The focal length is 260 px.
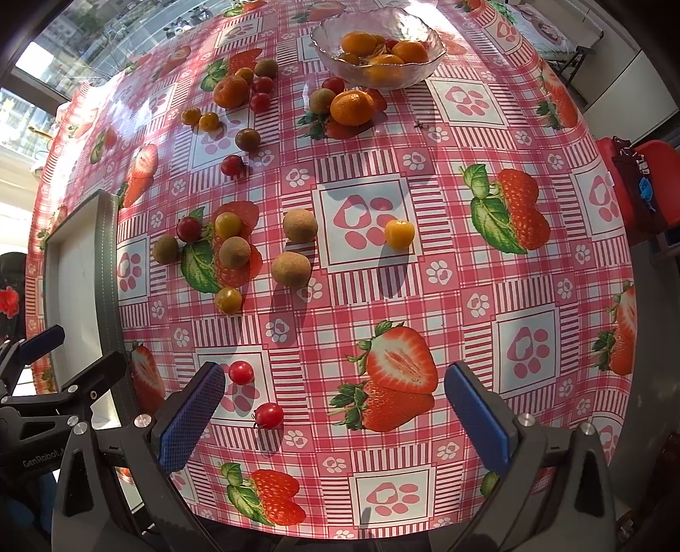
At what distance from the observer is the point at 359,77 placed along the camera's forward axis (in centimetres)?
17.3

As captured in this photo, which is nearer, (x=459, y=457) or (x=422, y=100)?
(x=459, y=457)

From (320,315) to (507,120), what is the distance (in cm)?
26.6

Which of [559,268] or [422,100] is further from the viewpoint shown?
[422,100]

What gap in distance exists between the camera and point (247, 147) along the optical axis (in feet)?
0.657

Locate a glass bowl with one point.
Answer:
[429, 64]

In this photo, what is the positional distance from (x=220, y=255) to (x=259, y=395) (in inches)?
4.59

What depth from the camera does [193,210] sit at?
0.701 ft

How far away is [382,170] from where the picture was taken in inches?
7.63

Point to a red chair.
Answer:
[666,177]

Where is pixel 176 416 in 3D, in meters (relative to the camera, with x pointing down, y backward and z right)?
(0.043, -0.069, -0.054)

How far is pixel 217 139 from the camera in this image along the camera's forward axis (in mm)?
216

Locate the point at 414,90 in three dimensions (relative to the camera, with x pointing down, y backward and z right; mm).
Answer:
(-194, -195, 78)

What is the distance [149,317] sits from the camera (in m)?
0.215

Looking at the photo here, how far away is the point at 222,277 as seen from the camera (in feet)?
0.674

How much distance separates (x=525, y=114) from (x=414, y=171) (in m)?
0.168

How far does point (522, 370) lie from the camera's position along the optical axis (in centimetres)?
17.0

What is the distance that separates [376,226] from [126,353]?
291 mm
